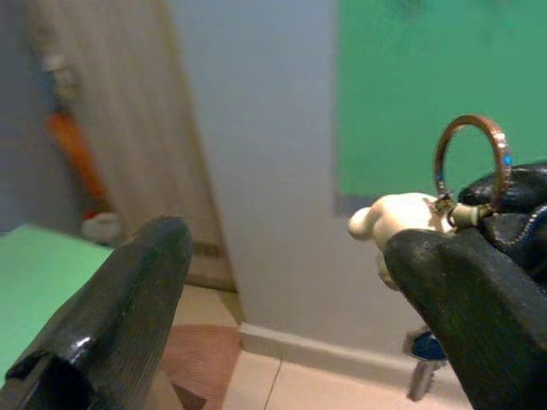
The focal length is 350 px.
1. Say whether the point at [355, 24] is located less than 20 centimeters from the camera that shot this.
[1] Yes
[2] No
[2]
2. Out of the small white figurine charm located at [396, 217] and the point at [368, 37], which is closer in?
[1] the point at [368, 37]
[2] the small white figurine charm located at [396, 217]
[2]
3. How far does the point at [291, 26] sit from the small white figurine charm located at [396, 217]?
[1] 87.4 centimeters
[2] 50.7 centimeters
[2]
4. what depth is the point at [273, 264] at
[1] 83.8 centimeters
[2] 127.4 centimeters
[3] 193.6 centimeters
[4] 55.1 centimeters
[1]
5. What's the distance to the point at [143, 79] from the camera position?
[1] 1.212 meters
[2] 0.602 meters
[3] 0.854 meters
[3]
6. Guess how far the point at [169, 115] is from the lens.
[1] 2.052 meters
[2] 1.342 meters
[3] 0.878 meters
[3]
